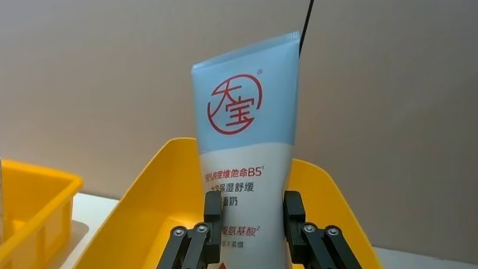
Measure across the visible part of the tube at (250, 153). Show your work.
Real size ~ 4.7 cm
Edges: (200, 153), (291, 153)
Apparent size = 291 - 200 = 91 px
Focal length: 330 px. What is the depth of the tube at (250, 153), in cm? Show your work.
Distance from the camera = focal length * real size / apparent size = 330 * 4.7 / 91 = 17.0 cm
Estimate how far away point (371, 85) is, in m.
0.408
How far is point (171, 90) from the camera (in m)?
0.414
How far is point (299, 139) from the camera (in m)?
0.434
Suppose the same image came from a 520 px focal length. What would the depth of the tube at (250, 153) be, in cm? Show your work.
Distance from the camera = focal length * real size / apparent size = 520 * 4.7 / 91 = 26.9 cm
